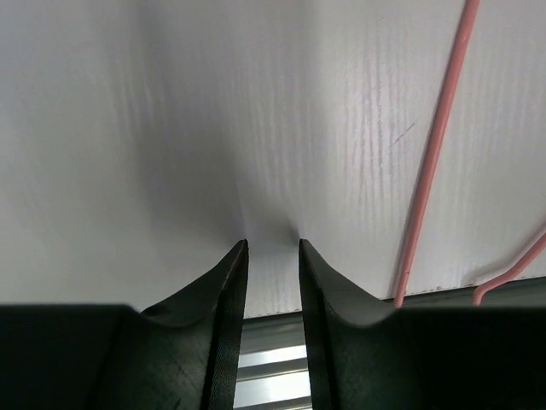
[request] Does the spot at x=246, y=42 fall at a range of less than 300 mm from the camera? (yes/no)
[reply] yes
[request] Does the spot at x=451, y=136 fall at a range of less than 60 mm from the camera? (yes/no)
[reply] no
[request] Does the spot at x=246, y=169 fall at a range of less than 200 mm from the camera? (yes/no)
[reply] yes
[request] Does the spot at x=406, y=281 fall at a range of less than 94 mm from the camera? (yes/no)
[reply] no
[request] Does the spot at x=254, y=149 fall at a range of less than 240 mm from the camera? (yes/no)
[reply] yes
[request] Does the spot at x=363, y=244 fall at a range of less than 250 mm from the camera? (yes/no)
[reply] yes
